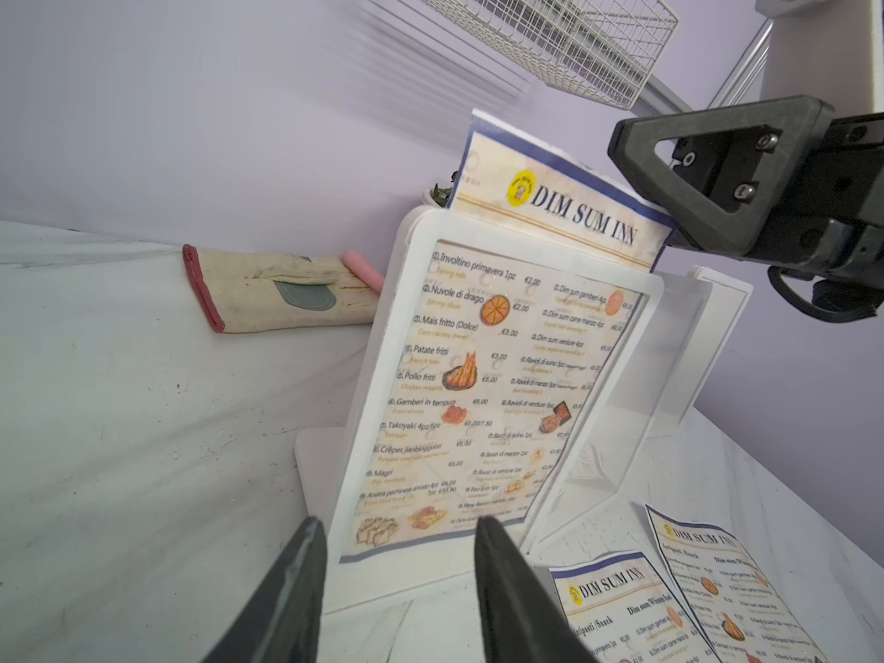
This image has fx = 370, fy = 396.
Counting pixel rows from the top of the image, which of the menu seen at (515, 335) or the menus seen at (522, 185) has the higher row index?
the menu

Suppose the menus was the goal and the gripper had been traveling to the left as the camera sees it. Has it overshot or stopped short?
overshot

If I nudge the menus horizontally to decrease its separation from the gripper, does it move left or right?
left

